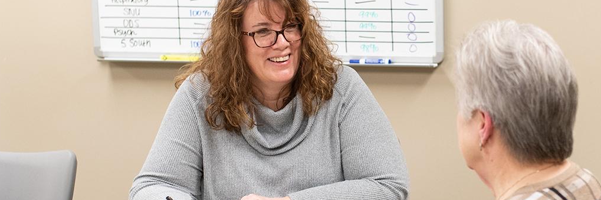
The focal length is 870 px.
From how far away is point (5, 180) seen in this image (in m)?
2.53

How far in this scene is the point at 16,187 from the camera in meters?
2.51

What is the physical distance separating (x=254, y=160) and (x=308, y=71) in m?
0.27

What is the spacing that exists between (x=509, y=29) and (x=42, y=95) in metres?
2.62

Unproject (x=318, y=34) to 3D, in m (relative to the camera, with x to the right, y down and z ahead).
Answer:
(0.05, -0.17, 2.25)

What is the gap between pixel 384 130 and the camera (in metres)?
2.19

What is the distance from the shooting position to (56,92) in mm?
3465

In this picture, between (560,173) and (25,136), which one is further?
(25,136)

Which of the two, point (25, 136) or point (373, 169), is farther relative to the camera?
point (25, 136)

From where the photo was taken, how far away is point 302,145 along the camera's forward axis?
7.14 feet

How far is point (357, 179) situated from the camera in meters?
2.15

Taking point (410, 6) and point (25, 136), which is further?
point (25, 136)

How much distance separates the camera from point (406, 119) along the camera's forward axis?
120 inches

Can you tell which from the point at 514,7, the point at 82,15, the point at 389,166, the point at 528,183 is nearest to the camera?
the point at 528,183

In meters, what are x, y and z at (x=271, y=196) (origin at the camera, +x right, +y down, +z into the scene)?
(-0.07, 0.24, 2.15)

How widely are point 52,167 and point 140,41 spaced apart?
91cm

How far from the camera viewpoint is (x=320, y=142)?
218 cm

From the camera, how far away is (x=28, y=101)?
3509 mm

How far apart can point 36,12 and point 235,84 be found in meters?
1.54

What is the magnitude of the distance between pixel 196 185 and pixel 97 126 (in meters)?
1.35

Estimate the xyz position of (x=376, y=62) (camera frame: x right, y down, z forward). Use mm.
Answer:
(262, -130, 2979)

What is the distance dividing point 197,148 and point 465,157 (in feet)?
3.37

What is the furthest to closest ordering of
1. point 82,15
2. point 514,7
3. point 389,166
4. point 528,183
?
1. point 82,15
2. point 514,7
3. point 389,166
4. point 528,183
